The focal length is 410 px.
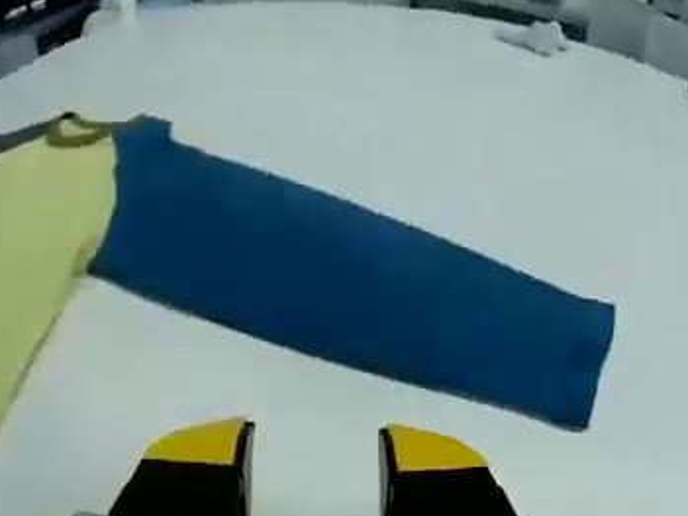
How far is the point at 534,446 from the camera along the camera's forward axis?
0.531 ft

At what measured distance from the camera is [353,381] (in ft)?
0.617

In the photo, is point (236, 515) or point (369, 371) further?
point (369, 371)

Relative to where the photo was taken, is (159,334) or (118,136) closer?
(159,334)

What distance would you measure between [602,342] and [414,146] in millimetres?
224

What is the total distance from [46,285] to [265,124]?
9.59 inches

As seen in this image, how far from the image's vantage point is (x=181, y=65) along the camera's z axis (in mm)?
527

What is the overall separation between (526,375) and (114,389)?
20.2 centimetres

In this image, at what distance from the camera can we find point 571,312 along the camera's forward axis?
21.6 cm

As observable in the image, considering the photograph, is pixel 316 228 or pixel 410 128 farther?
pixel 410 128

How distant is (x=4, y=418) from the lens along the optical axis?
0.150m

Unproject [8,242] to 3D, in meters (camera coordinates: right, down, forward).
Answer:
(-0.255, -0.009, 0.243)

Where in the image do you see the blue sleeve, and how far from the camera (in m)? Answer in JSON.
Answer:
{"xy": [344, 275], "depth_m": 0.234}

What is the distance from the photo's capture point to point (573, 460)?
6.09 inches

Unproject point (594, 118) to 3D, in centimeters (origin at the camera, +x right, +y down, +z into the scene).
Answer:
(32.2, -16.9, 43.7)

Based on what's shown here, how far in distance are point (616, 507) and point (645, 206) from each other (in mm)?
272

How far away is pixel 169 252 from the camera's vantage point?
24.1cm

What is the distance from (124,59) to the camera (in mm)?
582

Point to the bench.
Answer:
[677, 216]
